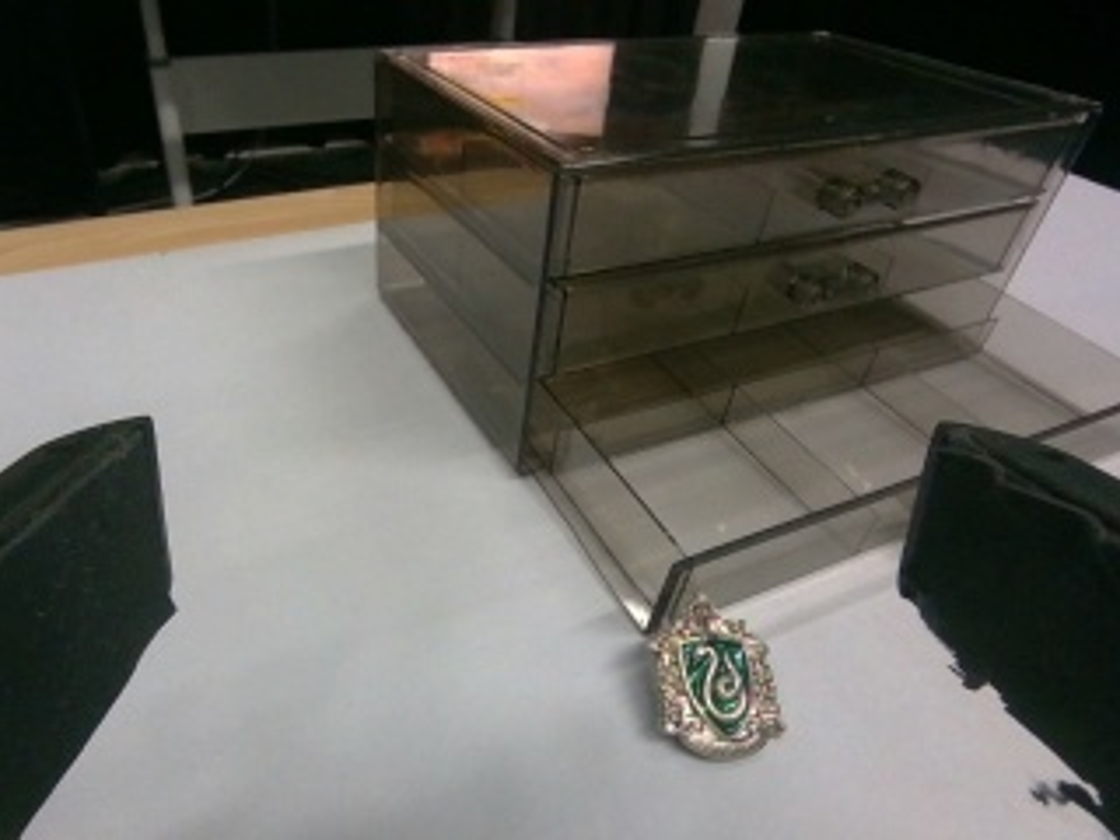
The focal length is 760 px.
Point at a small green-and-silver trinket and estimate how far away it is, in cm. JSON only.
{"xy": [715, 687], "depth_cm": 18.4}
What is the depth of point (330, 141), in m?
2.053
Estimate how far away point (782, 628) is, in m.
0.210
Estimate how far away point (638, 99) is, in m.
0.244
